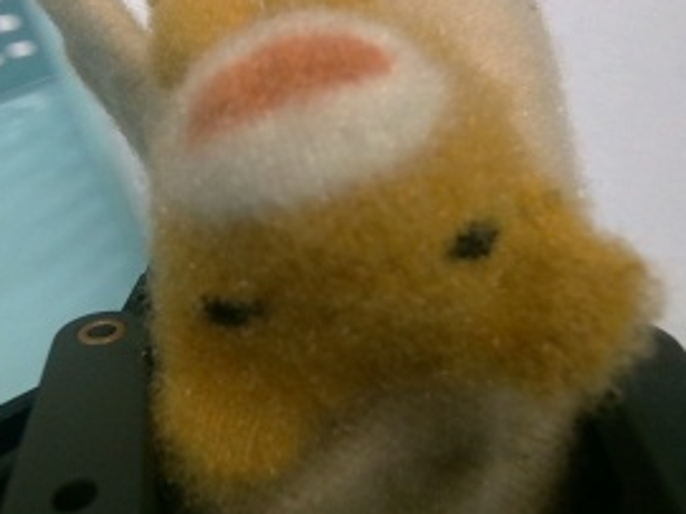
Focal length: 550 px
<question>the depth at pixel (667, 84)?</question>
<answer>11.7 inches.</answer>
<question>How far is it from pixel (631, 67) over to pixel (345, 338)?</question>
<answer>11.9 inches.</answer>
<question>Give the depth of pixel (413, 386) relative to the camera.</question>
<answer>2.4 inches.</answer>
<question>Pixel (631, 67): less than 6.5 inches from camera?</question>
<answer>No.</answer>
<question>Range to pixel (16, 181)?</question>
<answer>9.3 inches.</answer>
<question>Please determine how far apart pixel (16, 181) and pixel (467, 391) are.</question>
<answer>9.5 inches.</answer>
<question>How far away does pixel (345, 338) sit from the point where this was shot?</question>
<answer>2.3 inches.</answer>
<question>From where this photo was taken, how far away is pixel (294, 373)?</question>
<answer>2.4 inches.</answer>
